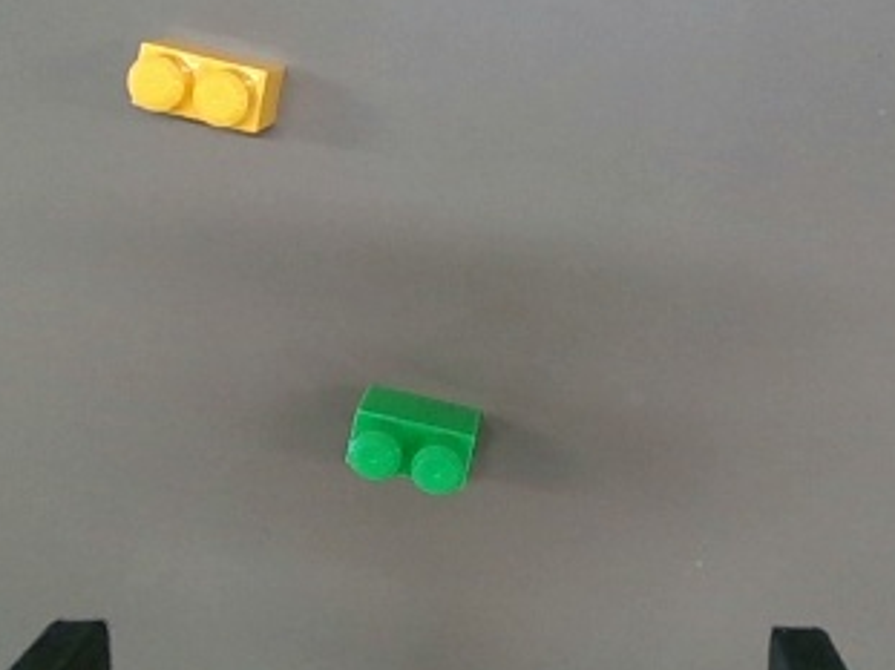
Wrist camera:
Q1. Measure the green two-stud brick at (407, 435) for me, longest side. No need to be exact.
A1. 6 cm

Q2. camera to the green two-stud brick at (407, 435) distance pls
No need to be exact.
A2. 56 cm

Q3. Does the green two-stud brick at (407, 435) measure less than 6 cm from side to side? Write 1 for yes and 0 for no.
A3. 1

